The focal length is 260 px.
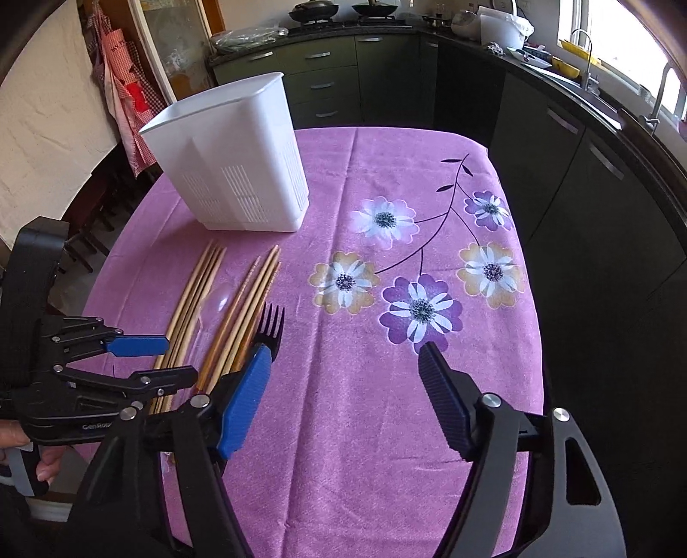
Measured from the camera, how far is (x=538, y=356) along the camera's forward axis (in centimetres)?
18.0

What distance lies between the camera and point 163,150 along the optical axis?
0.183m

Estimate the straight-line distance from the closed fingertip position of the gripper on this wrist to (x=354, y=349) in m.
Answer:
0.081

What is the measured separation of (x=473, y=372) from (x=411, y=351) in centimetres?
5.6

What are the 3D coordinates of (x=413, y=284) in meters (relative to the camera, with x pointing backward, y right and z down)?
(-0.230, 0.064, 0.001)

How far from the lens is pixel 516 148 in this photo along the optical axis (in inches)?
27.08

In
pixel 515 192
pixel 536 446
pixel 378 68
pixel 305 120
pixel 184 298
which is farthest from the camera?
pixel 305 120

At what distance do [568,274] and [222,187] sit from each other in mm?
864

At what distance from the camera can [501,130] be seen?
0.733m

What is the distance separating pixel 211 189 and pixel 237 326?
0.137 m

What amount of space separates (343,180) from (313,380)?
9.33 inches

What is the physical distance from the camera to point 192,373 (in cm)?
16.5

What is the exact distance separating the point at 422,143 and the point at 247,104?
287 millimetres

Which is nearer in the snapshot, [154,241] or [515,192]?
[154,241]

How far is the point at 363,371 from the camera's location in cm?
19.8

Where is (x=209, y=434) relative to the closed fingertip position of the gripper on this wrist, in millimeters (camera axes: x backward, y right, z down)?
(66, -41, 9)

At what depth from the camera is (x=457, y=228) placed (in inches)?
10.11

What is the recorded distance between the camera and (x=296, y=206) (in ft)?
0.840

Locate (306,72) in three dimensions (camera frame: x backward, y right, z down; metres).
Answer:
(-1.226, -0.214, -1.288)

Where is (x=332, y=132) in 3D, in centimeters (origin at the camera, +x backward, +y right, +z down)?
(-38.3, -1.5, -24.6)

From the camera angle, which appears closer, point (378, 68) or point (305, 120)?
point (378, 68)

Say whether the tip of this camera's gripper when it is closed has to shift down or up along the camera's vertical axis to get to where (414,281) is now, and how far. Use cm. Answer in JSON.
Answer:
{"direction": "up", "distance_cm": 3.8}

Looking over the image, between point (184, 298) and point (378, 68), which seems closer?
point (184, 298)

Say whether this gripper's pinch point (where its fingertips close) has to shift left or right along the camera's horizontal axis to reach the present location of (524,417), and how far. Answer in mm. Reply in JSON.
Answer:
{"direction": "right", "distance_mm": 61}

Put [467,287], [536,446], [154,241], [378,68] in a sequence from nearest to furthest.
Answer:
[536,446]
[467,287]
[154,241]
[378,68]

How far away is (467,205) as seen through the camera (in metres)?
0.272

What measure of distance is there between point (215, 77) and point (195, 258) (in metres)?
1.689
